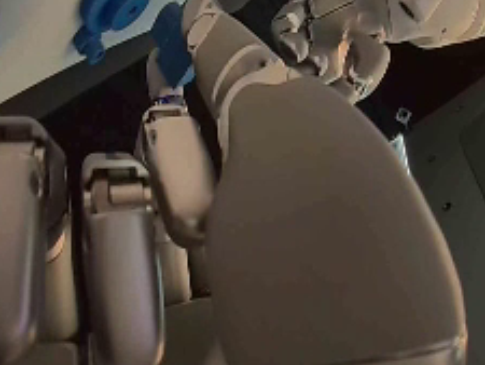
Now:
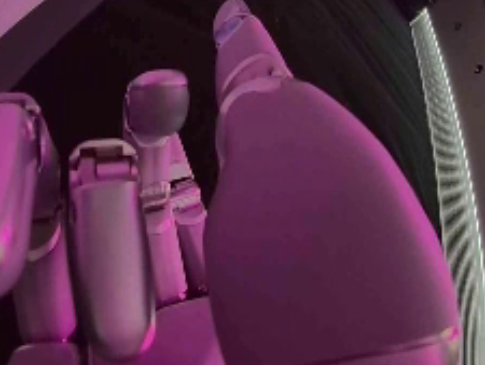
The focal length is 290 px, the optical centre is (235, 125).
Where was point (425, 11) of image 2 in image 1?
[400, 138]
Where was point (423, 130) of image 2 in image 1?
hidden
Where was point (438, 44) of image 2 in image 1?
[409, 173]
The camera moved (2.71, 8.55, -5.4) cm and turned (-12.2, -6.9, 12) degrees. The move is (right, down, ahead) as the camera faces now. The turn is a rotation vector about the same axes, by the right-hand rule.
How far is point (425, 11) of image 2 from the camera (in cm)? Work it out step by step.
Same point in image 1: (400, 138)
Lens distortion: too large to triangulate
Depth by eye: about 244.3 cm
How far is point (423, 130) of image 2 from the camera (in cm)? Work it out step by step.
Same point in image 1: hidden, so can't triangulate
Depth by eye: about 177.7 cm
